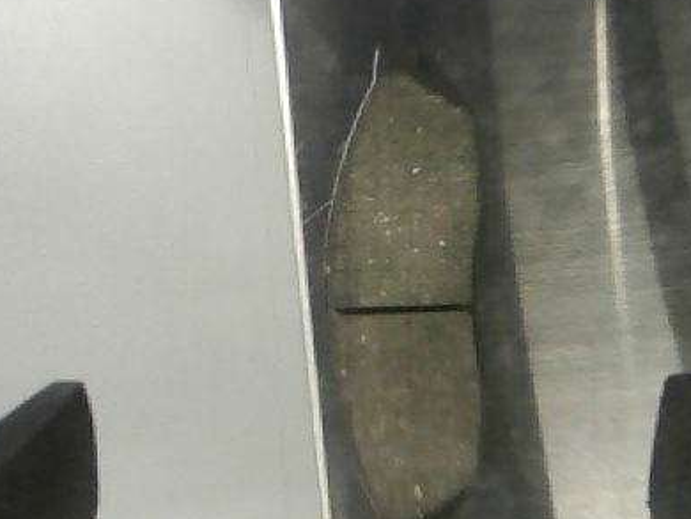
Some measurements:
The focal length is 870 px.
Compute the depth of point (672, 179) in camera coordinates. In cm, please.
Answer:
Point (672, 179) sits about 20.4 centimeters away.
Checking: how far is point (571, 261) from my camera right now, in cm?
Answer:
Roughly 20.4 centimeters from the viewpoint.
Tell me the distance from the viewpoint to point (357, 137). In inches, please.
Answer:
Roughly 7.9 inches from the viewpoint.
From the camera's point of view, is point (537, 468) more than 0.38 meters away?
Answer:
no
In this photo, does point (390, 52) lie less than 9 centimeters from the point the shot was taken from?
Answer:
no
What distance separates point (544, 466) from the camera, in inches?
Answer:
About 8.0 inches from the camera.
